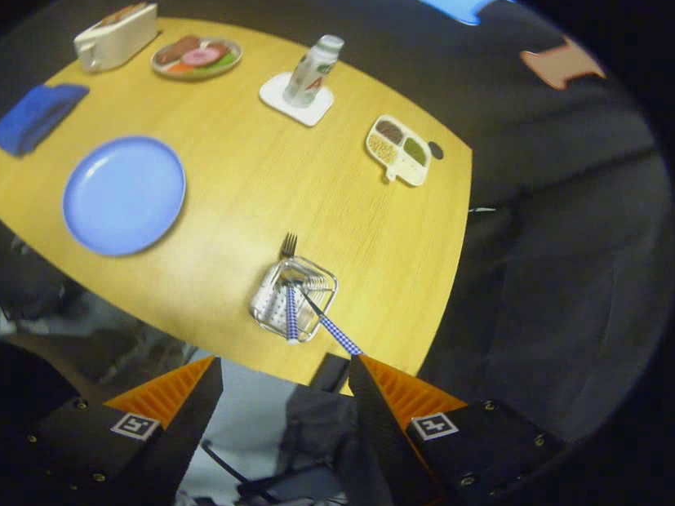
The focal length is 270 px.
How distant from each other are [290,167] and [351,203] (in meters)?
0.124

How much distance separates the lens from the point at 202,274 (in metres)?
0.339

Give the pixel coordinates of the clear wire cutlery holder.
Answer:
[293, 299]

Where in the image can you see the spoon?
(334, 331)

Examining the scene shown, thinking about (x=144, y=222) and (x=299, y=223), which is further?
(x=299, y=223)

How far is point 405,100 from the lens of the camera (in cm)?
57.0

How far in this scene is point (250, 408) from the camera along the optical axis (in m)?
0.940

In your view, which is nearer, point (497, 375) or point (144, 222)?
point (144, 222)

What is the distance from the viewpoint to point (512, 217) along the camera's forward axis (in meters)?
0.666

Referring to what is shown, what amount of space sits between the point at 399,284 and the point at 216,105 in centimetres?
49.7

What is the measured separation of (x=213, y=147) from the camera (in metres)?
0.366

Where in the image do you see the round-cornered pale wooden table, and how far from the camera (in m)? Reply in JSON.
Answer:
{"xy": [334, 191], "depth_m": 0.445}

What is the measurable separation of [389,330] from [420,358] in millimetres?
112

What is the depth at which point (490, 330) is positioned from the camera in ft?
1.871

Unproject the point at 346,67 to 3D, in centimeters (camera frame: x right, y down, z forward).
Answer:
(5.0, -53.1, 51.6)

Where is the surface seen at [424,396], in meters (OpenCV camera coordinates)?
(0.040, 0.069, 0.095)

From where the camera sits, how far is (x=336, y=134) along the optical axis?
0.465 metres

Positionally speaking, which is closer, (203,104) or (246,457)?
(203,104)

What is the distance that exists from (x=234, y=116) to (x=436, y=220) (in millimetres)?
455

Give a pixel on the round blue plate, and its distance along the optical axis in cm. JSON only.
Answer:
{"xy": [124, 195], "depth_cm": 29.2}

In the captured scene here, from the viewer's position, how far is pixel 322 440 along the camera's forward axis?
2.531ft
